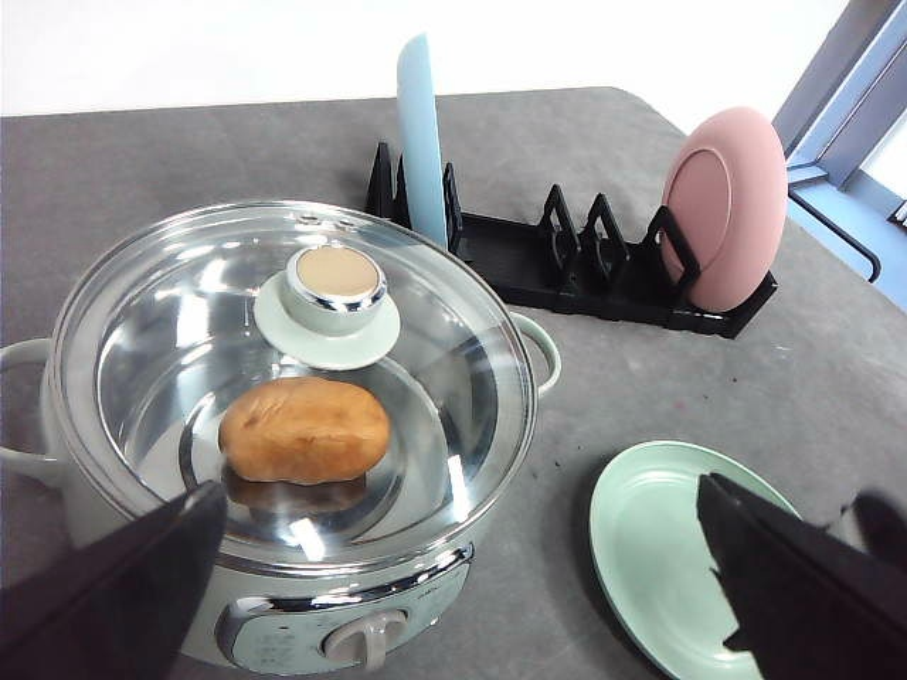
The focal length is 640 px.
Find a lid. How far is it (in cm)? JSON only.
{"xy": [162, 343], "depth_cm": 37.7}
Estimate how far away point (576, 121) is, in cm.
97.7
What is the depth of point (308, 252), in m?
0.31
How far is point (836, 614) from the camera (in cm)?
8.1
